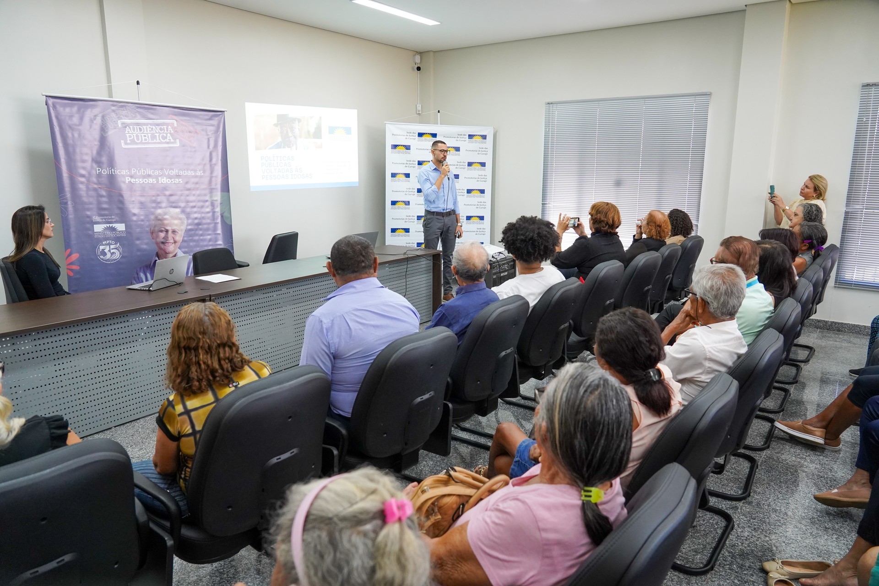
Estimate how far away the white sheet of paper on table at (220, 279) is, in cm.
379.1
